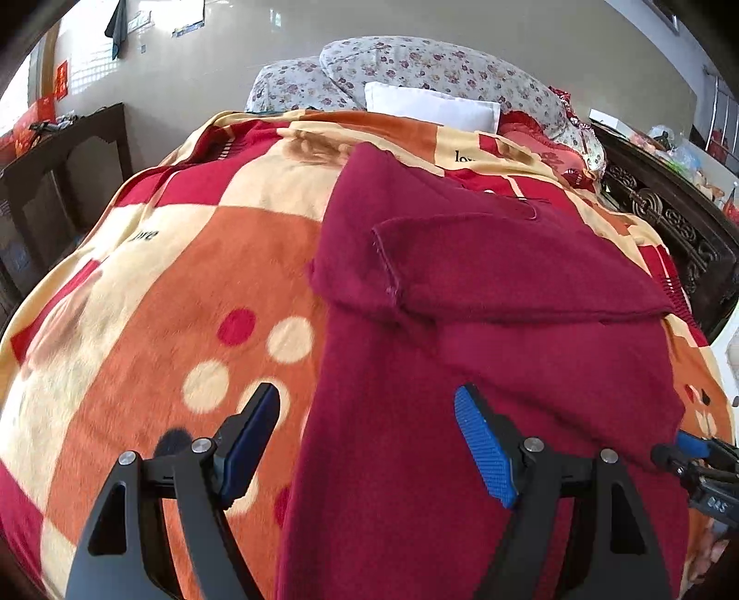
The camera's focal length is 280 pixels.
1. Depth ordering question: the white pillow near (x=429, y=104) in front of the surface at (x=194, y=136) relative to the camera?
no
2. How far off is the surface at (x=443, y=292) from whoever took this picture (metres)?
Maybe 0.195 m.
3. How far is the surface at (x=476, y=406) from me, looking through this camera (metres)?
0.094 m, roughly.
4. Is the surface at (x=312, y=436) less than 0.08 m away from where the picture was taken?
no
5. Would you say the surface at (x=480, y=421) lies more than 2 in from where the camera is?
yes
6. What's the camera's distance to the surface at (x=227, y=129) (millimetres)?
It's about 381 mm away.
